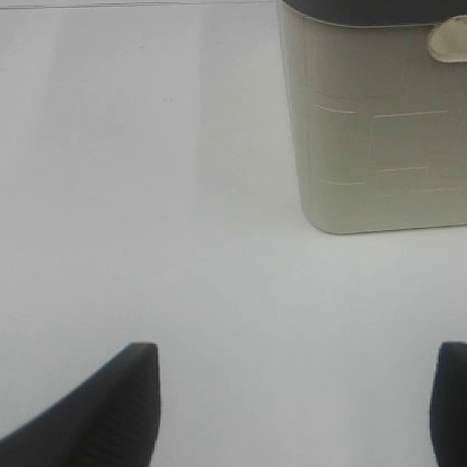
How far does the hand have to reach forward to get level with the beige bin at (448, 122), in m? roughly 0.252 metres
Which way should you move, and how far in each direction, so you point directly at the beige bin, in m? 0.100 metres right and 0.014 metres up
